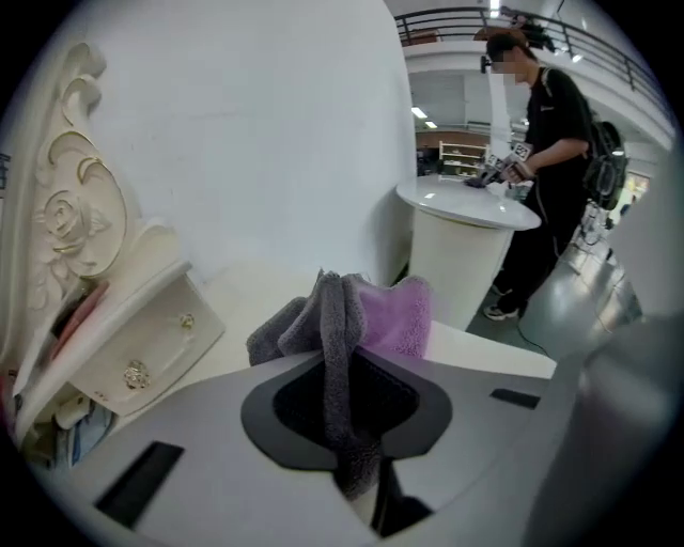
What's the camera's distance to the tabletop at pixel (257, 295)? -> approx. 18.5 cm
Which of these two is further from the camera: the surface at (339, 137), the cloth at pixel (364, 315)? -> the surface at (339, 137)
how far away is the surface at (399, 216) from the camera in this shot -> approx. 88.2 cm
